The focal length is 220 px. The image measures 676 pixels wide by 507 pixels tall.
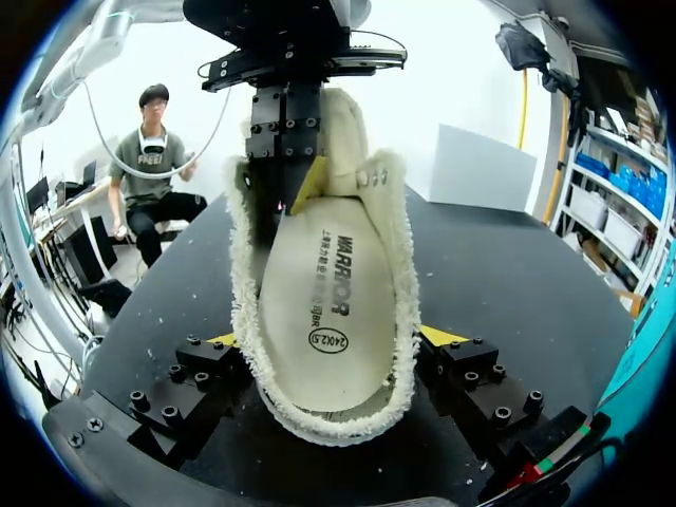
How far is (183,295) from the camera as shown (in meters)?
0.153

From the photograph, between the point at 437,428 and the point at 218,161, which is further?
the point at 218,161

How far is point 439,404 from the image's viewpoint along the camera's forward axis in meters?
0.067

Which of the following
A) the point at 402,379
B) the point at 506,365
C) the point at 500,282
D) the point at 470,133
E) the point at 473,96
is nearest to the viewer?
the point at 402,379

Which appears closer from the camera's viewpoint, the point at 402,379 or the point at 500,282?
the point at 402,379

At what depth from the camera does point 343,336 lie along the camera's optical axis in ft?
0.307

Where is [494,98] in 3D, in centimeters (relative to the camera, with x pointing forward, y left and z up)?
(103.2, -110.4, 109.1)

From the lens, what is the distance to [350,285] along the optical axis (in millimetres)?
108

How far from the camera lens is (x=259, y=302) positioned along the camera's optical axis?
0.095 m

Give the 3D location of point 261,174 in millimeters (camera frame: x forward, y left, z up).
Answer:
(125, 48, 47)

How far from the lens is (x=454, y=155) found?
322mm

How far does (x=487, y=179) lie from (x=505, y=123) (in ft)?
4.714

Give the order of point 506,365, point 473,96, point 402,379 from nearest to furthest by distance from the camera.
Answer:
point 402,379, point 506,365, point 473,96

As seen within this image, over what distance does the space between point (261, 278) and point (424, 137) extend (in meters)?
0.375

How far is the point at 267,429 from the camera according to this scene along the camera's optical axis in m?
0.081

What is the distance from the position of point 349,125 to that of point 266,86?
0.196 ft

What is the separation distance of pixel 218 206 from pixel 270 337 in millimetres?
314

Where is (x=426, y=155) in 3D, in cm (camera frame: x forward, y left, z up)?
(34.8, -15.0, 16.7)

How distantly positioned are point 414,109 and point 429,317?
56.94 inches

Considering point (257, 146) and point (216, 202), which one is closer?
point (257, 146)

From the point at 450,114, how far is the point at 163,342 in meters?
1.664

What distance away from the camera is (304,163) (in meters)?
0.118

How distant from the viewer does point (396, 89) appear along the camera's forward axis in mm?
1094
